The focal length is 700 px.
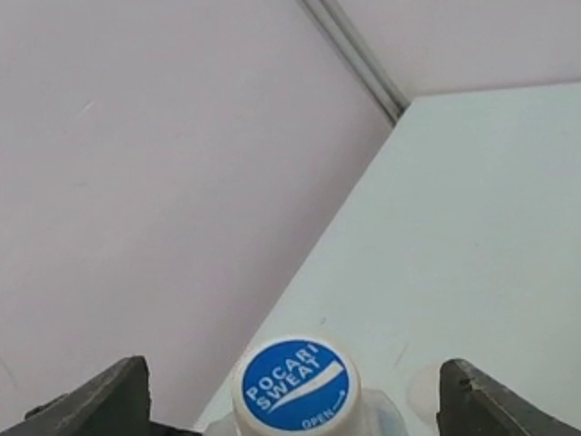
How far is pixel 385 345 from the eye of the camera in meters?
0.736

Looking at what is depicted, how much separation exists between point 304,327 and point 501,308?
0.846 feet

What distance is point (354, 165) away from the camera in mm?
1043

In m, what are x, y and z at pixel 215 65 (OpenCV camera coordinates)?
(-0.094, -0.189, 0.904)

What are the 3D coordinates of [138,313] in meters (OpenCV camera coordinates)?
(-0.188, 0.119, 0.861)

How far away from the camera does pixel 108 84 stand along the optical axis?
2.715 ft

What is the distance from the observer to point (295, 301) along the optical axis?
889mm

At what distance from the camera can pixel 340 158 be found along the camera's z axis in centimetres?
102.7

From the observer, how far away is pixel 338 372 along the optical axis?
0.537 ft

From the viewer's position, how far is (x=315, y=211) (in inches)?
39.64

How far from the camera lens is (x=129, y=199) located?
848 mm

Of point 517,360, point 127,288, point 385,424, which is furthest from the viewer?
point 127,288

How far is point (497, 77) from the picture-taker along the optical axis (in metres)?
0.914

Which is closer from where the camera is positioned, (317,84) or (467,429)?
(467,429)

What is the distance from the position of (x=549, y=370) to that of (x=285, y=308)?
0.383 meters

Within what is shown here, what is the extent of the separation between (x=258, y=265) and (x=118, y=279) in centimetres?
19.9

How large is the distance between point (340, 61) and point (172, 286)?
399 mm

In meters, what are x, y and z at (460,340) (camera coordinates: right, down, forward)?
(0.166, 0.120, 0.674)

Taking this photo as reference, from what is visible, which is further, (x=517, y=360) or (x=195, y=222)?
(x=195, y=222)

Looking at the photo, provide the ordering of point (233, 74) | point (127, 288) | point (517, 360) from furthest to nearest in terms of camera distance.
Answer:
point (233, 74), point (127, 288), point (517, 360)

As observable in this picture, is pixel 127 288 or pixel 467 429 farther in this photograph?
pixel 127 288

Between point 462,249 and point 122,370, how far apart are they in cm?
66.4

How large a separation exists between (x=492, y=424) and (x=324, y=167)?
913 mm
